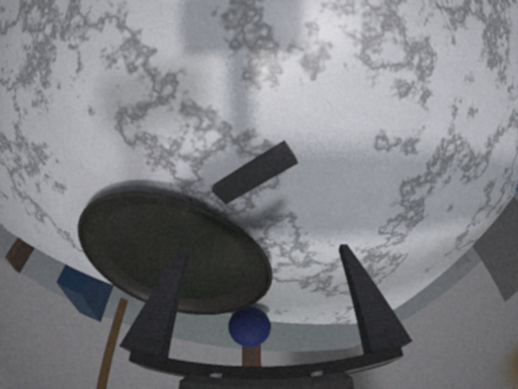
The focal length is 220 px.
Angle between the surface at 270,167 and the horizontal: 0 deg
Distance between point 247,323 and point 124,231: 20.4 centimetres
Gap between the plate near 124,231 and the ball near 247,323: 0.7 centimetres
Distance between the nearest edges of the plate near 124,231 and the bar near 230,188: 0.9 centimetres
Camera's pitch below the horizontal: 53 deg
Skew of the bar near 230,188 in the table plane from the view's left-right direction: 34 deg
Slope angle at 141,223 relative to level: 0 deg
